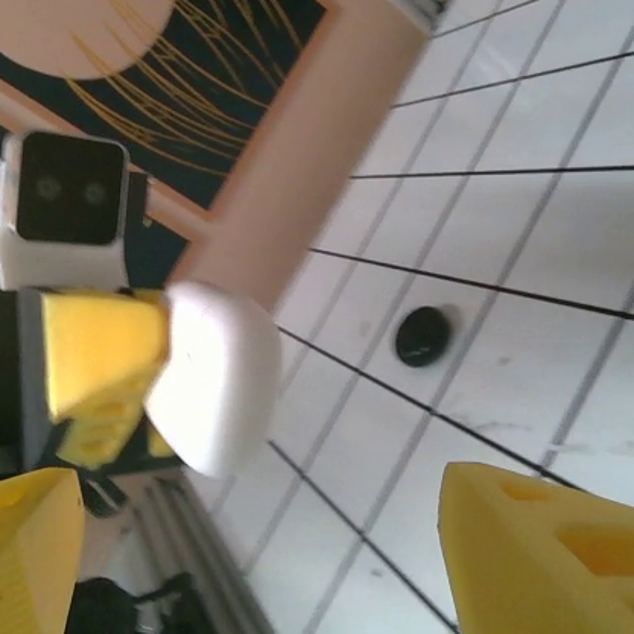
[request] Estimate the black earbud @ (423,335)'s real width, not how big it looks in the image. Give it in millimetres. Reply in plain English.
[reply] The physical width of the black earbud @ (423,335) comes out to 47 millimetres.
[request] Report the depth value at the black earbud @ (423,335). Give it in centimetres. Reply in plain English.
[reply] The black earbud @ (423,335) is at a depth of 44.7 centimetres.
